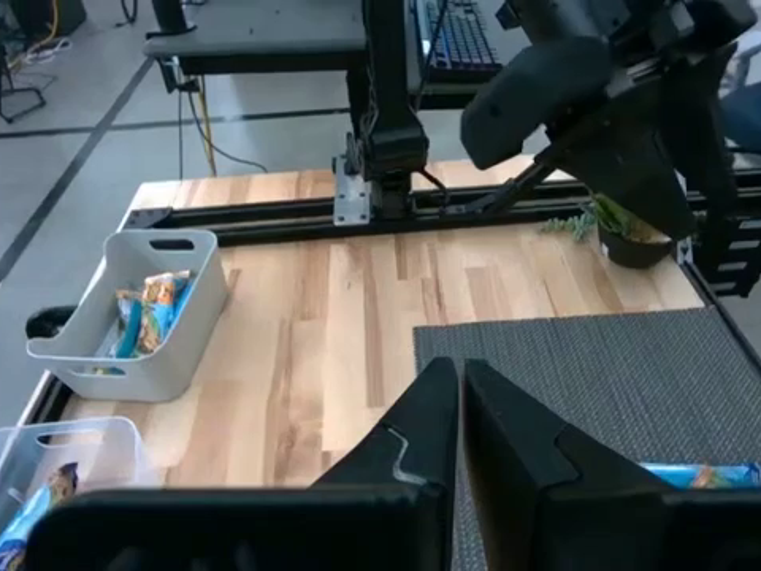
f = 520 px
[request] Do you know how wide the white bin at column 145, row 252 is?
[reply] Maybe 21.9 cm.
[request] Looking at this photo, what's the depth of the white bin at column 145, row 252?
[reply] Approximately 63.4 cm.
